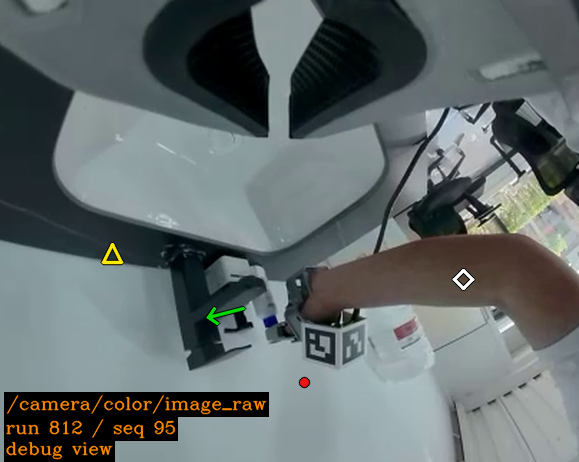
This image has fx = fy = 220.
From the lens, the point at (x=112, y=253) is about 264 mm away.
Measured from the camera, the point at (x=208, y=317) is 271 mm away.
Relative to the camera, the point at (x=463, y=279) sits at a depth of 212 mm.
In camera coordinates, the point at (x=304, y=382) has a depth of 459 mm.
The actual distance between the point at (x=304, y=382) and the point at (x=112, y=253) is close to 497 mm.
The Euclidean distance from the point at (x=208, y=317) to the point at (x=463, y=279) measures 327 mm.
